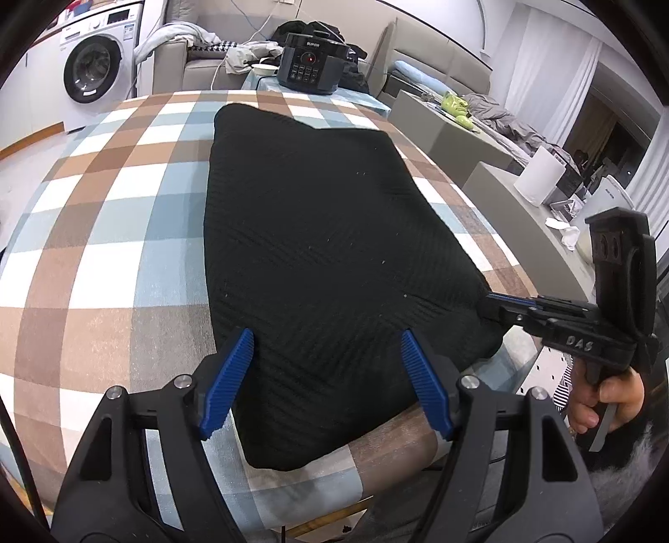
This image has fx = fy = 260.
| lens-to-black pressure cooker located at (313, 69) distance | 77.2 centimetres |
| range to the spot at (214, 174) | 19.7 centimetres |
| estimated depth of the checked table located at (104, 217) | 17.1 centimetres |
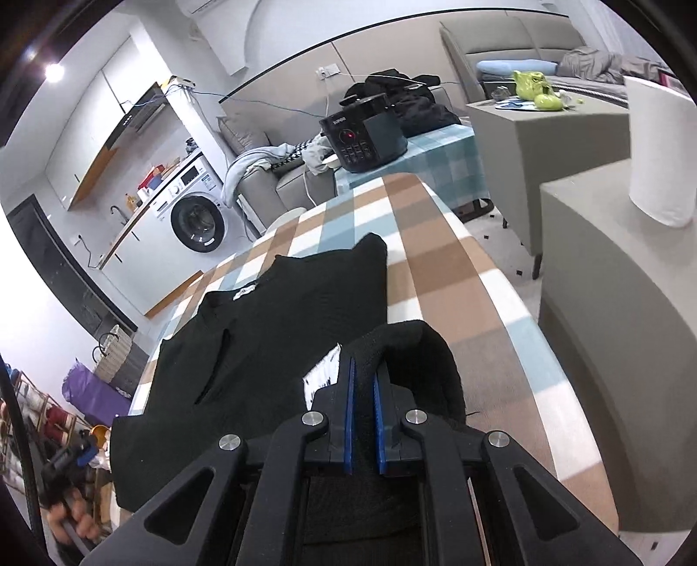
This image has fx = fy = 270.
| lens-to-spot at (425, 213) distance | 33.3 centimetres |
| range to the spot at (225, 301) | 41.2 centimetres |
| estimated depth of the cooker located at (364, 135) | 73.7 centimetres |
